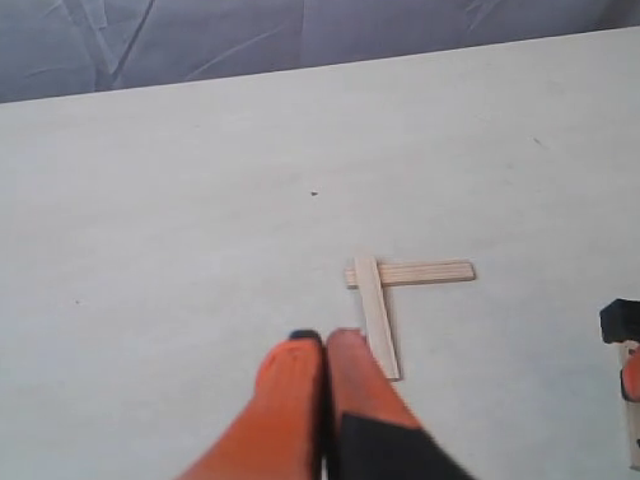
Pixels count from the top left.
Prompt: In terms of distance from the camera, by what margin does the surface at (568, 46) exceed the surface at (533, 261)? Report lengths in millimetres.
Response: 246 millimeters

Prompt: How far is the surface at (238, 26) from me, looking through this camera? Report lengths in millimetres.
Response: 801 millimeters

Prompt: Could you tell me how far apart the surface at (149, 119) and the surface at (533, 261) really are? Report lengths in millimetres.
Response: 399 millimeters

Prompt: Is the surface at (149, 119) more in the foreground than the surface at (575, 284)?
Response: no

Prompt: Camera-to-surface at (621, 112) range? Report lengths in millimetres.
Response: 726 millimeters

